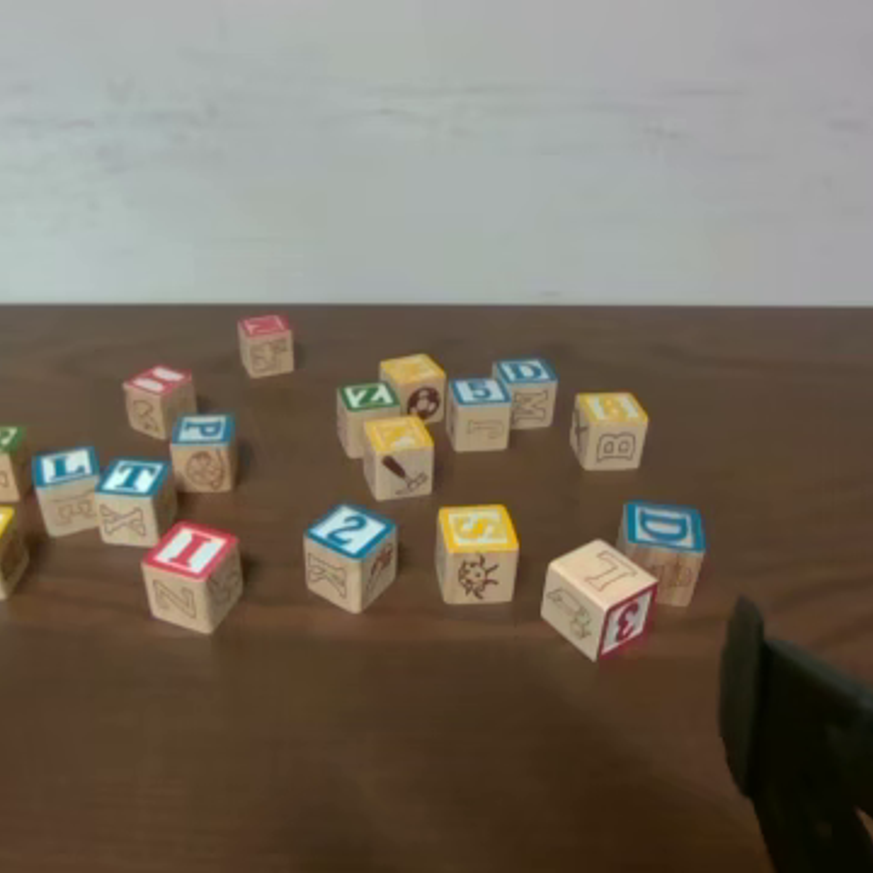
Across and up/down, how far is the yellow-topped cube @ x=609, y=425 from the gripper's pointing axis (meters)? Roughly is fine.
To center the yellow-topped cube @ x=609, y=425 on the tool axis, the gripper moves 0.15 meters to the right and 0.09 meters down.

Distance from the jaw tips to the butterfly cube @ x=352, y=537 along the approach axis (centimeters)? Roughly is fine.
The axial distance from the jaws to the butterfly cube @ x=352, y=537 is 21 centimeters.

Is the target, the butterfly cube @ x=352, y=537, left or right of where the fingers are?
Measured against the claw, the butterfly cube @ x=352, y=537 lies right.

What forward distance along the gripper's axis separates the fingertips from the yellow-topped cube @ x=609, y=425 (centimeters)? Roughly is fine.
The forward offset of the yellow-topped cube @ x=609, y=425 from the gripper's fingertips along the gripper's pointing direction is 30 centimeters.

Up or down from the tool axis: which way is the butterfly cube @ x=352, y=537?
In gripper coordinates, the vertical direction toward the butterfly cube @ x=352, y=537 is down.

